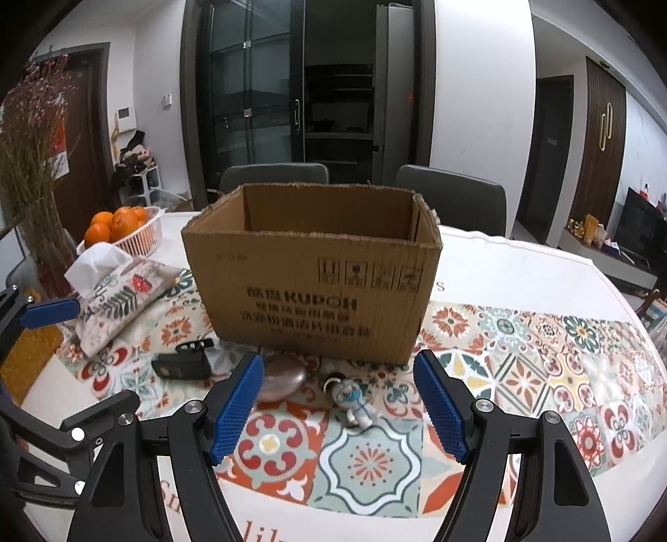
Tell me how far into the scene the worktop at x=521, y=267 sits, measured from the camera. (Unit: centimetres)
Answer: 44.7 cm
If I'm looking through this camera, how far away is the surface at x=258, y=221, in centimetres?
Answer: 34.5 cm
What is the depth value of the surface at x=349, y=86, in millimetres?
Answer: 2525 mm
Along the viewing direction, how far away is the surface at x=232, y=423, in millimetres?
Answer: 76 mm
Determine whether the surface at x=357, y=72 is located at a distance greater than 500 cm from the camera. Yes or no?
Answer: No
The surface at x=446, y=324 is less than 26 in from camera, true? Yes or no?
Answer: Yes
